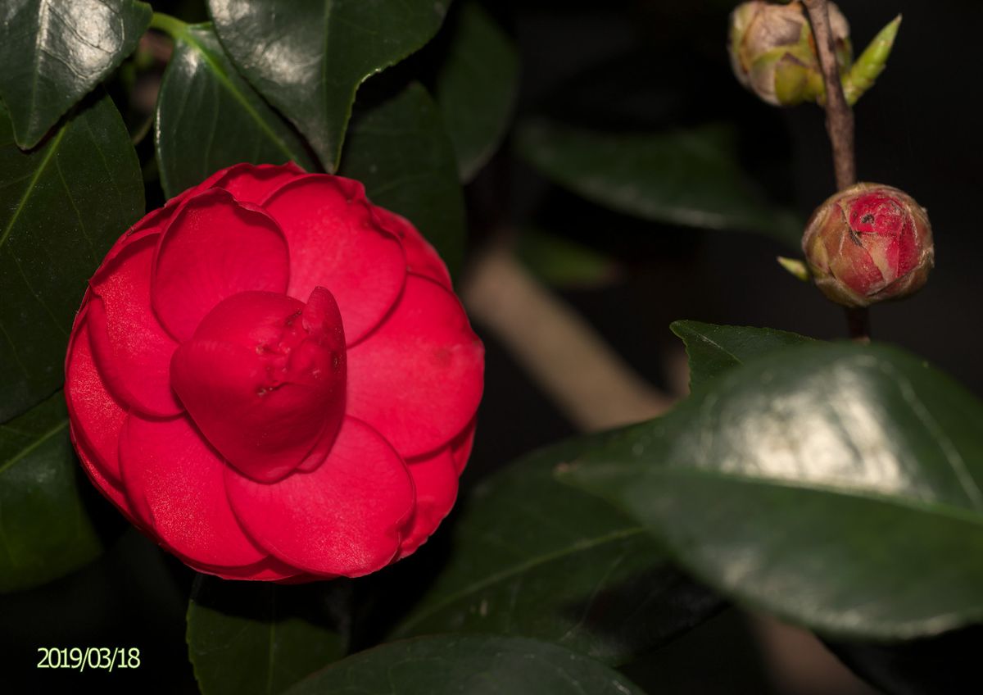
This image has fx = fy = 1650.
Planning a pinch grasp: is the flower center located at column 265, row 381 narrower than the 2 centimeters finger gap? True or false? false
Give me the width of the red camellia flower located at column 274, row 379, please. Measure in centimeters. Maybe 7.4 centimeters.
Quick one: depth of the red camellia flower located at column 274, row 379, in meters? It's roughly 0.276 meters from the lens.
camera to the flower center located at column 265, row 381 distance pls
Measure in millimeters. About 275 millimeters.
